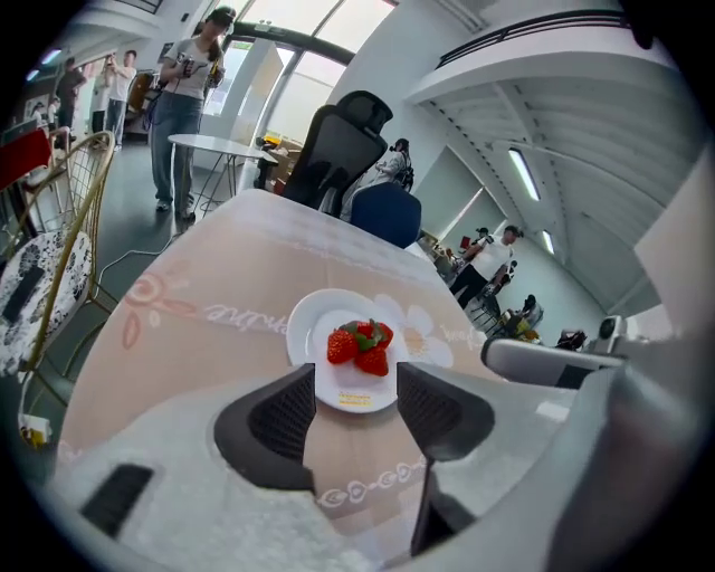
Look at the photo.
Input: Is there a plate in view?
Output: yes
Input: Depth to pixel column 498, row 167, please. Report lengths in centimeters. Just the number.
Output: 264.9
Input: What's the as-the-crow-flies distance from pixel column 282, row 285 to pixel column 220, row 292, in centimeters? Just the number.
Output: 7.2
